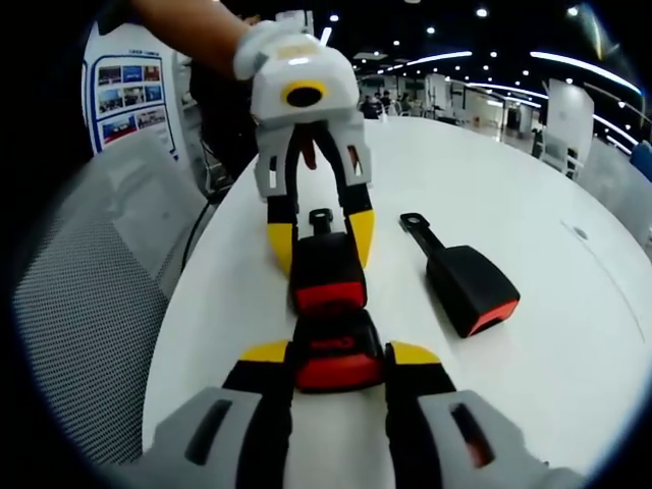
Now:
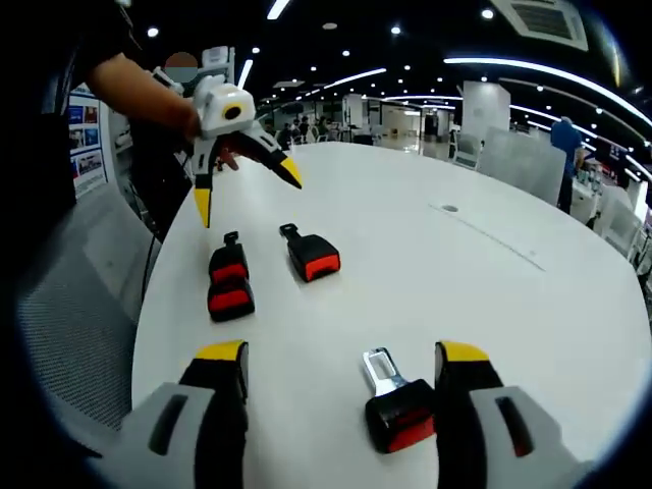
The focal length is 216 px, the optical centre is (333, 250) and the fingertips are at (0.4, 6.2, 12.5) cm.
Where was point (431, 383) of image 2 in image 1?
out of view
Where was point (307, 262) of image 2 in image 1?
[485, 310]
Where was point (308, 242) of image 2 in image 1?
[473, 268]
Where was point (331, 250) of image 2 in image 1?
[512, 291]
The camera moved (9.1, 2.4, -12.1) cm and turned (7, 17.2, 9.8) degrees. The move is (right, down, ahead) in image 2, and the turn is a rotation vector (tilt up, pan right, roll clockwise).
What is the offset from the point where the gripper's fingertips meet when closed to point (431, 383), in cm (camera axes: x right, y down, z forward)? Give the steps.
Same point in image 1: out of view, so can't triangulate
Depth by eye ≈ 14.2 cm
Right of the camera ≈ 8.2 cm
Down from the camera ≈ 11.2 cm
Offset = (right, down, depth) - fingertips = (8.2, 11.2, 14.2) - (0.4, 6.2, 12.5) = (7.8, 5.0, 1.7) cm
Would closing now pinch that exact spot? no
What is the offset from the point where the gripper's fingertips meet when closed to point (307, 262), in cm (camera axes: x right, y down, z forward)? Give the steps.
Same point in image 1: (485, 310)
Lens distortion: too large to triangulate
Depth by eye ≈ 24.0 cm
Right of the camera = (x - centre x) × depth / focal length = (307 - 333) × 24.0 / 216 = -2.9 cm
Down from the camera = (y - centre y) × depth / focal length = (262 - 250) × 24.0 / 216 = 1.3 cm
Offset = (right, down, depth) - fingertips = (-2.9, 1.3, 24.0) - (0.4, 6.2, 12.5) = (-3.3, -4.9, 11.5) cm
Would closing now pinch that exact spot? no
